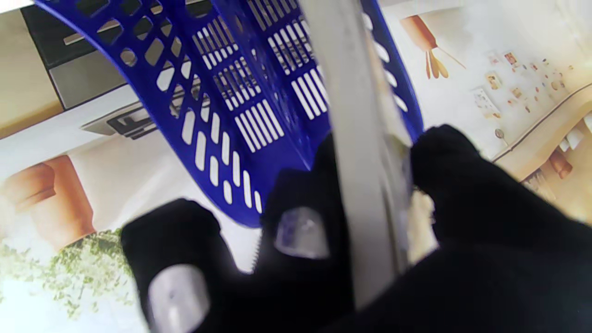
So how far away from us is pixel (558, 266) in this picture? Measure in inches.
1.8 inches
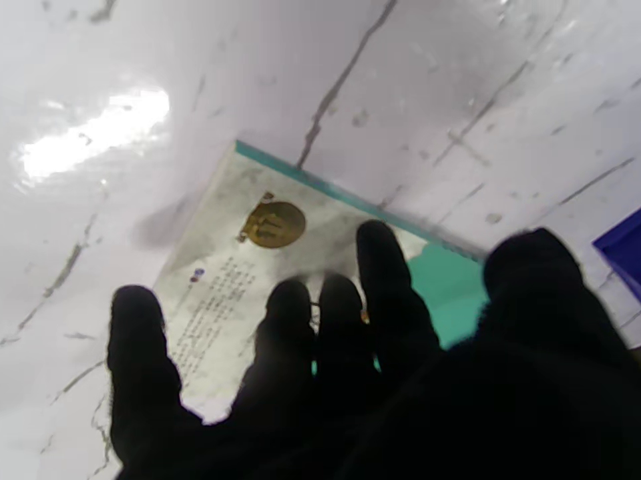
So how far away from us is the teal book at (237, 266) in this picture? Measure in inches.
6.4 inches
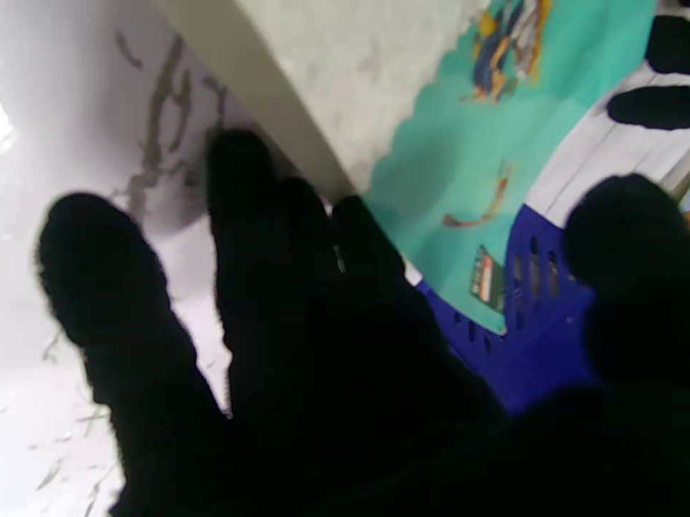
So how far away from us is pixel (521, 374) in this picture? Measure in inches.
7.6 inches
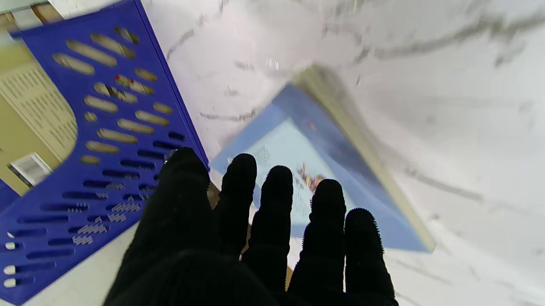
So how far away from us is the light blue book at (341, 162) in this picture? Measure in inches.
7.0 inches
